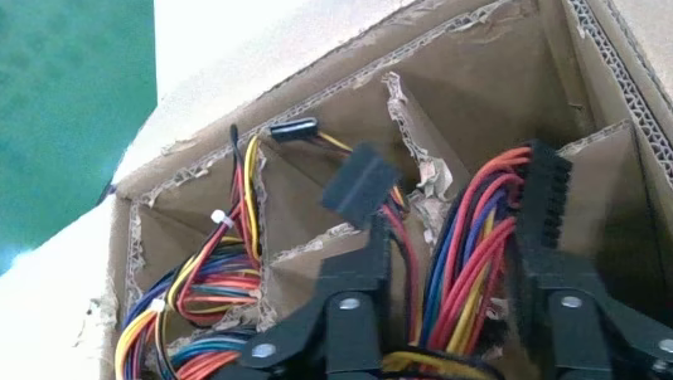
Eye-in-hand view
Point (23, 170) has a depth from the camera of 2111 millimeters.
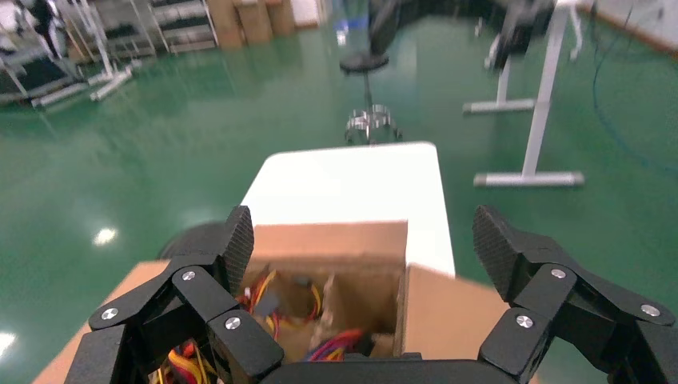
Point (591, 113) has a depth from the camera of 2274 millimeters.
